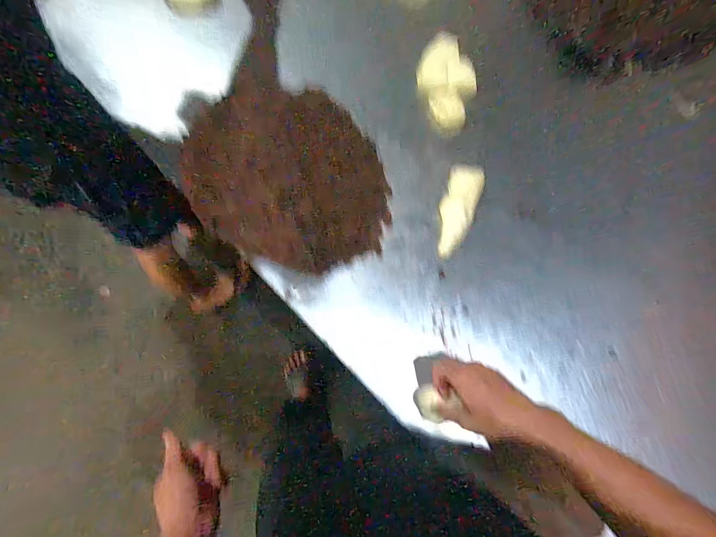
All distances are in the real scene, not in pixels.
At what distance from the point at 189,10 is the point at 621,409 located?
3.227 feet

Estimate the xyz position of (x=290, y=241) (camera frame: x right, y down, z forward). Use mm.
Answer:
(-104, -42, 535)

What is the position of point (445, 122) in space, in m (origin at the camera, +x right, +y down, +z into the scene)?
(0.160, -0.266, 0.634)

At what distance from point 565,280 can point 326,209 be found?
37.6 cm

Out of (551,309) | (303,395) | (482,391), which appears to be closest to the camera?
(482,391)

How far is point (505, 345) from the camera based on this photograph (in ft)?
1.758

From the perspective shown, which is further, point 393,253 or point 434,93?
point 434,93

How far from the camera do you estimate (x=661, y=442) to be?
0.476 meters

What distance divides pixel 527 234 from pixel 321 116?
1.262 ft

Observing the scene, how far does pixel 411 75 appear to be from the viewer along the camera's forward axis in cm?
64.3

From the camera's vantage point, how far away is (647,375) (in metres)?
0.481

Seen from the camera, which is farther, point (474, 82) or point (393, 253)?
point (474, 82)

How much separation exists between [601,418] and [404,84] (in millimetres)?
636

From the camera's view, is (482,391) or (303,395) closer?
(482,391)

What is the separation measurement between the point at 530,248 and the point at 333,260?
1.015ft

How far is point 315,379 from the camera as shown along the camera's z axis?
487 millimetres

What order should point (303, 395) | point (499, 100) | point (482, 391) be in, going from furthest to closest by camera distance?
point (499, 100)
point (303, 395)
point (482, 391)

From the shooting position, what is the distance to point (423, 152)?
62.7 centimetres

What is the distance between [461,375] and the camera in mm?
443

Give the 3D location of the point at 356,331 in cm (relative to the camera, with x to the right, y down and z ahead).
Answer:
(-0.2, 9.7, 53.3)

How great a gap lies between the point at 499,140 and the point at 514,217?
13.9cm

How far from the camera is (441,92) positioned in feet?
2.103

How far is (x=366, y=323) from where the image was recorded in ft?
1.762
